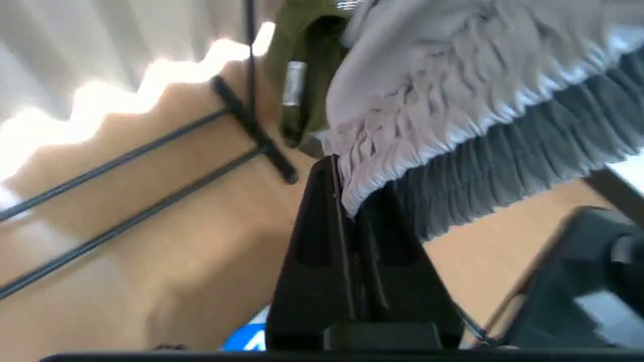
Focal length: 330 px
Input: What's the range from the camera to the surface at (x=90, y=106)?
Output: 82.6 cm.
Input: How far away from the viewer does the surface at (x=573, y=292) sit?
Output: 34.0 cm.
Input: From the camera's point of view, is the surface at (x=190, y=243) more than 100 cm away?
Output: No.
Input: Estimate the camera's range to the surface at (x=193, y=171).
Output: 81.5 cm.
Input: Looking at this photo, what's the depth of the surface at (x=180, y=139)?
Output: 84.4 cm.
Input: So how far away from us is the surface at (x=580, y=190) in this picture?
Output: 101.2 cm.
